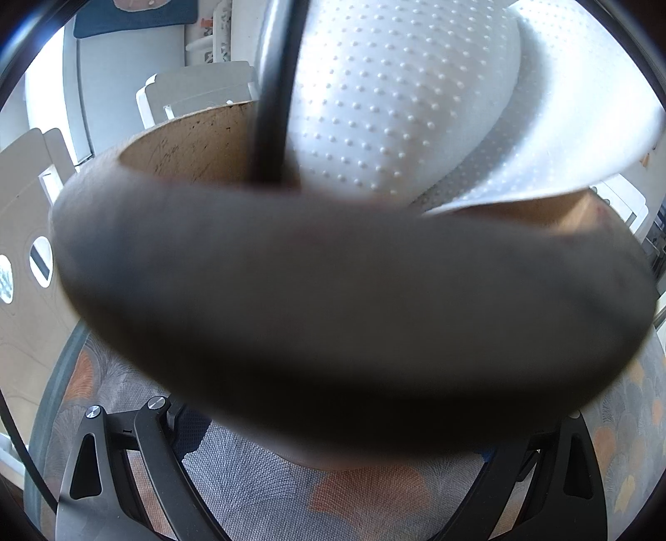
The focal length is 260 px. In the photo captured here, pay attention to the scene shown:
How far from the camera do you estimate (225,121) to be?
12.3 cm

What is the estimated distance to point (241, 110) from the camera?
129mm
